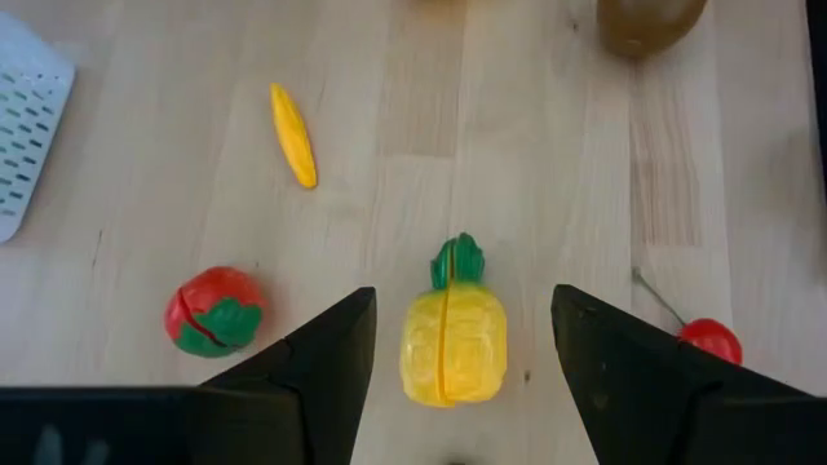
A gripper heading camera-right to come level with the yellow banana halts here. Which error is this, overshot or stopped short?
overshot

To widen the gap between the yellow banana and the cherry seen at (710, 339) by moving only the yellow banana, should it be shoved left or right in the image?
left

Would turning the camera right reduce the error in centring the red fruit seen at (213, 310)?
no

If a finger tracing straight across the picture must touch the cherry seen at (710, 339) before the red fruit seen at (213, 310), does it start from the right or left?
right

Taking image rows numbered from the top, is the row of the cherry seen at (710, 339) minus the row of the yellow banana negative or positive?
positive

